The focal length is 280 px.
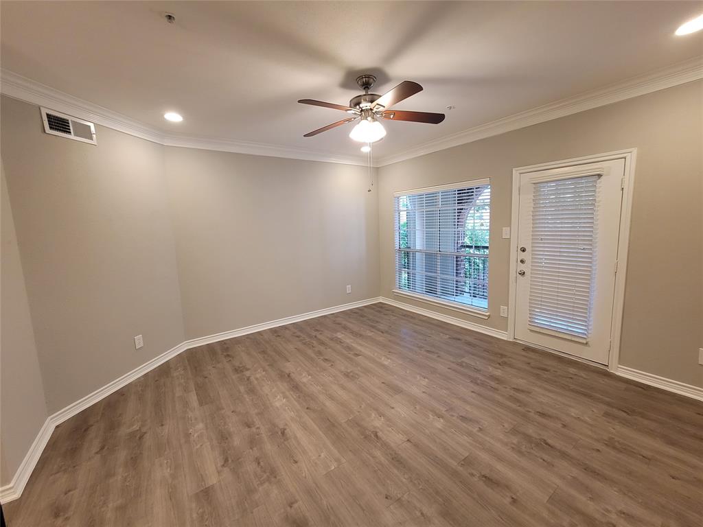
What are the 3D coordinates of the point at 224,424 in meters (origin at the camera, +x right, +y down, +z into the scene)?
(-0.97, 1.22, 2.11)

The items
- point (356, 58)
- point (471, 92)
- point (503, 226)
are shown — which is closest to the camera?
point (356, 58)

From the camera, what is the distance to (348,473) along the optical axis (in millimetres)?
1655

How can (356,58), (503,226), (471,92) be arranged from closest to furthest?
(356,58) → (471,92) → (503,226)

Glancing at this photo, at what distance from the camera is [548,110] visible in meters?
2.77

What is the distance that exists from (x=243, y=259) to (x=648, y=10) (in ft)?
13.2

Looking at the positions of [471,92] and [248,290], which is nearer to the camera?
[471,92]

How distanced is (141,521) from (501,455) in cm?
204

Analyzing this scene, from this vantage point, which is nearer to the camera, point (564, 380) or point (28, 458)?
point (28, 458)

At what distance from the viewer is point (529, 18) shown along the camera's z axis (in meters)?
1.54

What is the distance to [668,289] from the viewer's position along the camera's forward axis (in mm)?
2303

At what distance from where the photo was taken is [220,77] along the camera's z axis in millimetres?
2053

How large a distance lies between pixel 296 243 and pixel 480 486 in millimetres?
3399

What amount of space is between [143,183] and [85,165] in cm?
54

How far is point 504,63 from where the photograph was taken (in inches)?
77.7

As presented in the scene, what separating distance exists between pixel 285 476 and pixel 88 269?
2.35 metres

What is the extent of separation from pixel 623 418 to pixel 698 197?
1.79 m

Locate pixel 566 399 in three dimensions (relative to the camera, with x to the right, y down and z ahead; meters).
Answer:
(1.74, 1.10, 2.25)

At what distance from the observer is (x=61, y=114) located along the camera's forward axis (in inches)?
86.7

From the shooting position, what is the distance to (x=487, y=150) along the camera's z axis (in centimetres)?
336

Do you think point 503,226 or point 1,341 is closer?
point 1,341

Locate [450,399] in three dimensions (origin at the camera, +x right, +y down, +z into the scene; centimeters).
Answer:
(83, 113, 232)

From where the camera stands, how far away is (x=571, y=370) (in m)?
2.69
